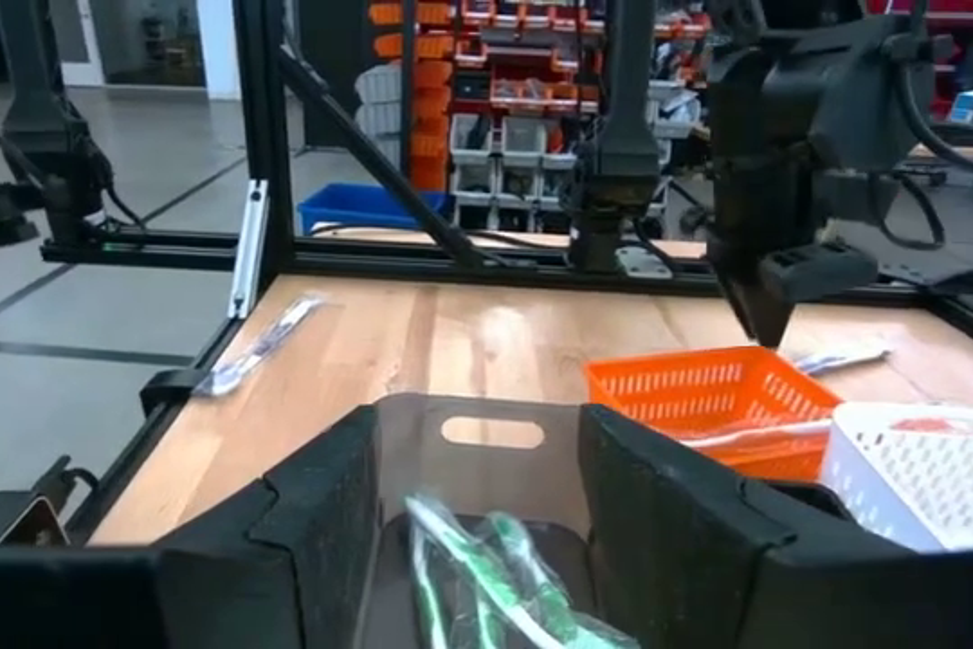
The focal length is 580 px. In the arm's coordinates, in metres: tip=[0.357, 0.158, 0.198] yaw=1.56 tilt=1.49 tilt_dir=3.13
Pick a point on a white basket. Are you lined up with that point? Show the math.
White basket: at (928, 485)
Spot straight below the gripper: below the picture
Error right in the picture ~ 0.282 m
Error up in the picture ~ 0.172 m
Picture right, in the arm's axes = (cos(yaw), sin(yaw)) = (cos(1.56), sin(1.56)) = (0.011, 1.000)
Picture up, in the arm's axes = (-sin(yaw), cos(yaw)) = (-1.000, 0.011)
Move = error right * picture right + error up * picture up = 0.282 * (0.011, 1.000) + 0.172 * (-1.000, 0.011) = (-0.169, 0.284) m
Target = tip + move = (0.357, 0.158) + (-0.169, 0.284) = (0.188, 0.442) m
Length of the move = sqrt((-0.169)**2 + 0.284**2) = 0.330 m
Lined up (within 0.02 m)? 0.330 >= 0.02, so no
